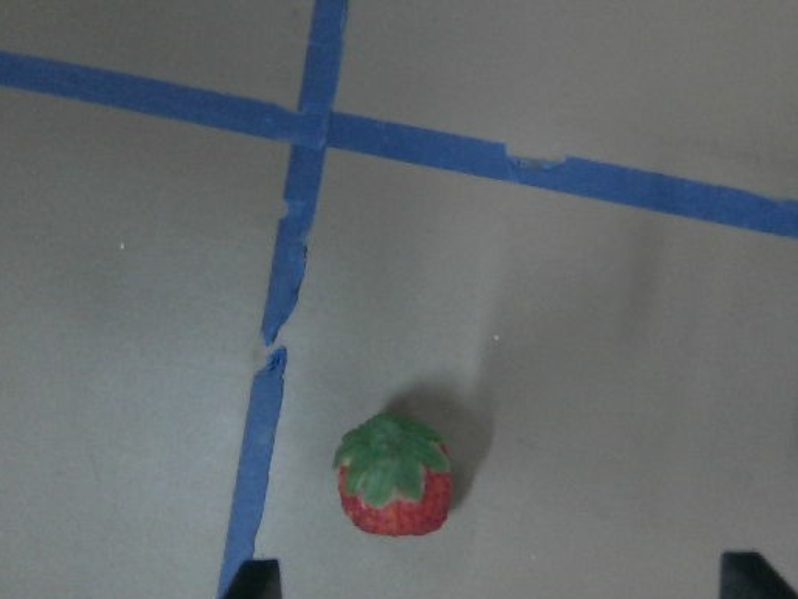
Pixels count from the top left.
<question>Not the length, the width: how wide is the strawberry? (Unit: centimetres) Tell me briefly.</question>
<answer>About 2.9cm, judging by the image.</answer>
